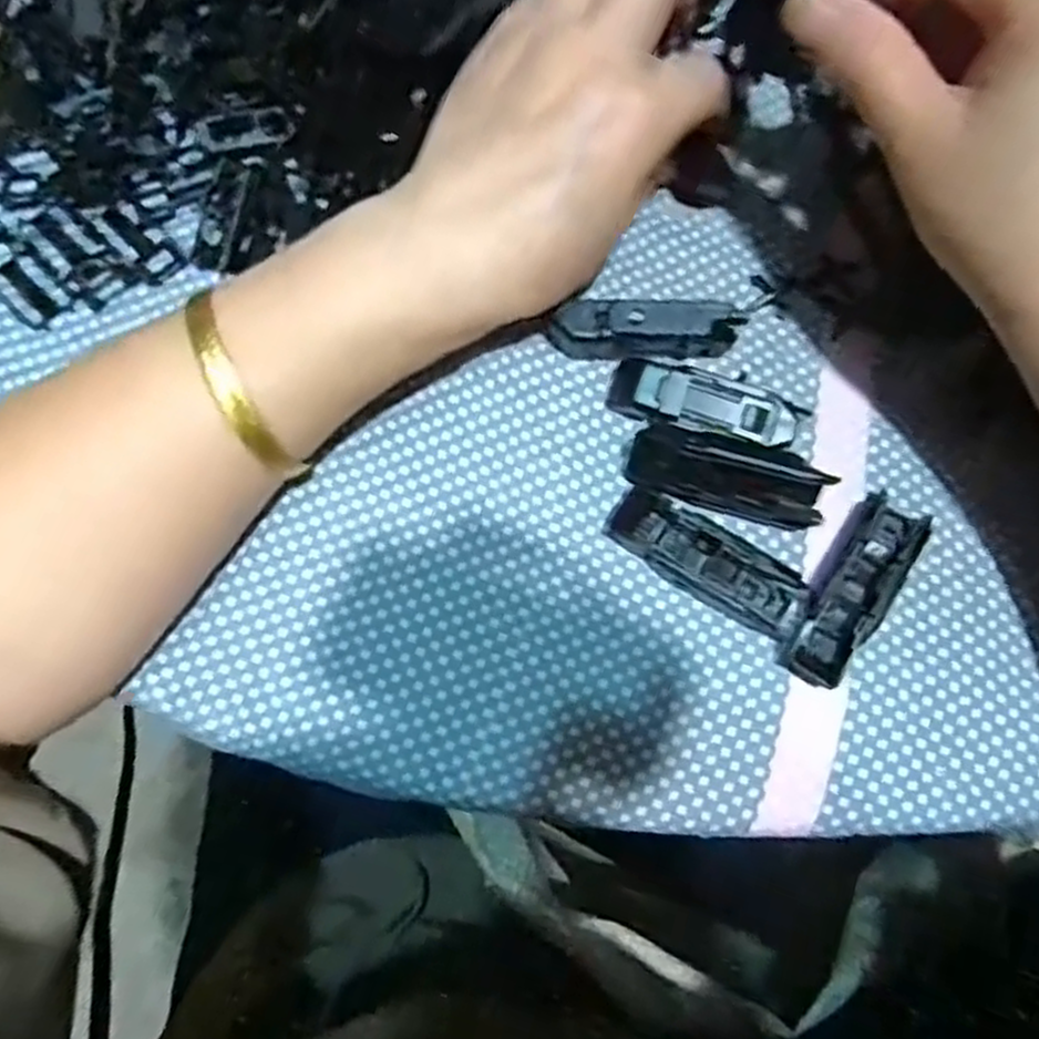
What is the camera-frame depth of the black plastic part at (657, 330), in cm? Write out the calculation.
Opposite edges: (546, 322), (747, 322)
True size parallel to the image plane ≈ 6.9 cm
Size in the image = 747 − 546 = 201 px
Focal length ≈ 860 px
Distance = focal length × true size ÷ size in the image = 860 × 6.9 ÷ 201 = 29.5 cm
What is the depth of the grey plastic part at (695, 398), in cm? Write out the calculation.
Opposite edges: (611, 382), (803, 423)
True size parallel to the image plane ≈ 6.7 cm
Size in the image = √((803 − 611)² + (423 − 382)²) = 196 px
Distance = focal length × true size ÷ size in the image = 860 × 6.7 ÷ 196 = 29.4 cm
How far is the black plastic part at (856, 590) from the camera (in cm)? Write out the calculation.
Opposite edges: (899, 512), (802, 680)
True size parallel to the image plane ≈ 6.3 cm
Size in the image = √((899 − 802)² + (680 − 512)²) = 194 px
Distance = focal length × true size ÷ size in the image = 860 × 6.3 ÷ 194 = 27.9 cm
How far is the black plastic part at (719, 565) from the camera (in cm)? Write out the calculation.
Opposite edges: (616, 505), (801, 612)
True size parallel to the image plane ≈ 7.0 cm
Size in the image = √((801 − 616)² + (612 − 505)²) = 214 px
Distance = focal length × true size ÷ size in the image = 860 × 7.0 ÷ 214 = 28.1 cm
